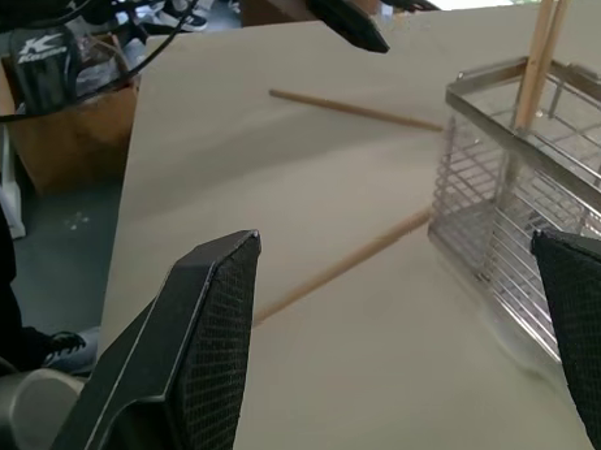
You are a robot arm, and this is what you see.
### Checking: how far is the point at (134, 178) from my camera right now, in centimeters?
49.0

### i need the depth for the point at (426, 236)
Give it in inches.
16.0

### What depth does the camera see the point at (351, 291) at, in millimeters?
368

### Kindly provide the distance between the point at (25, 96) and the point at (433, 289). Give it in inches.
61.5

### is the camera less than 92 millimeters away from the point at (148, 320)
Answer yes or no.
yes

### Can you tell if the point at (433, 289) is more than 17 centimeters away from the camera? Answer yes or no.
yes

